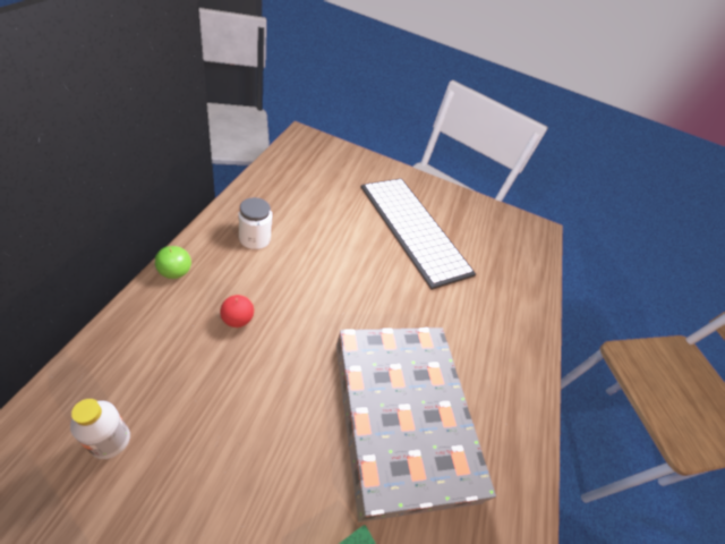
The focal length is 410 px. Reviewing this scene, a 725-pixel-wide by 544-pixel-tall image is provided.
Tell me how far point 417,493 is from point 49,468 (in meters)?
0.511

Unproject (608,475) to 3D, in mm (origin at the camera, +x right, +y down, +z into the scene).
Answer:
(973, 803, 1616)

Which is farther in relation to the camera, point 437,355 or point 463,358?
point 463,358

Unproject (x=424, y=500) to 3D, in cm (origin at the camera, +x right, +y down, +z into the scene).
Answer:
(8.8, 32.5, 58.3)

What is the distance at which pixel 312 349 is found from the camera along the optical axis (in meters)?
0.758

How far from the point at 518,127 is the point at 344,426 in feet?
4.516

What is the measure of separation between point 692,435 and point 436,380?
109.7cm

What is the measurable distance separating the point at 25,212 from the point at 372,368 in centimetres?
79.2

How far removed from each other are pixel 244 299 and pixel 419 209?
1.740ft

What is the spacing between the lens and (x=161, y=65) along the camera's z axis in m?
1.056

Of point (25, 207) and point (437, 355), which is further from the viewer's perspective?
point (25, 207)

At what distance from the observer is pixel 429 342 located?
0.757m

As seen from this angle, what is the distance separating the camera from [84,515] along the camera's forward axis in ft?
1.759

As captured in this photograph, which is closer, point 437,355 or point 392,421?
point 392,421

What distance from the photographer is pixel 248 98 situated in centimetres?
218.1

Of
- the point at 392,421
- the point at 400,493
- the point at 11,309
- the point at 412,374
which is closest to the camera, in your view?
the point at 400,493

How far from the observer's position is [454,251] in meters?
0.985

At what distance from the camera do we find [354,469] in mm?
623

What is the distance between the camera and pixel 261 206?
2.726ft

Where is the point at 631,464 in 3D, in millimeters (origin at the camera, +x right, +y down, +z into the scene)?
(1096, 782, 1667)

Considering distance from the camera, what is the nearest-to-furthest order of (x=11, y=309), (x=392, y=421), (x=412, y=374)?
(x=392, y=421), (x=412, y=374), (x=11, y=309)

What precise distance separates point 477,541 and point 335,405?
29.2 cm

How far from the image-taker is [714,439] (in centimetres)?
127.3
